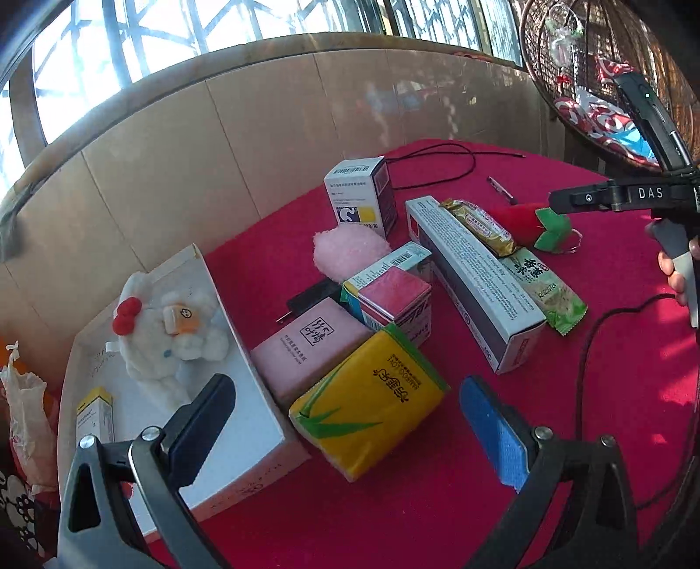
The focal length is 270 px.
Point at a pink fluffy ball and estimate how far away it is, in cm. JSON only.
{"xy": [350, 252], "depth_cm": 21.1}
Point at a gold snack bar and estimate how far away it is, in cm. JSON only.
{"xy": [479, 226], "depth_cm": 21.2}
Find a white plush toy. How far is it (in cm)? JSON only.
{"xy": [169, 326], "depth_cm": 17.2}
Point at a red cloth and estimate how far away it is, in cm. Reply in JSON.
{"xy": [394, 517], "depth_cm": 10.6}
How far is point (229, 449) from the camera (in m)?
0.15
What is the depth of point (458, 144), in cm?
46.6
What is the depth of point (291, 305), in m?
0.21
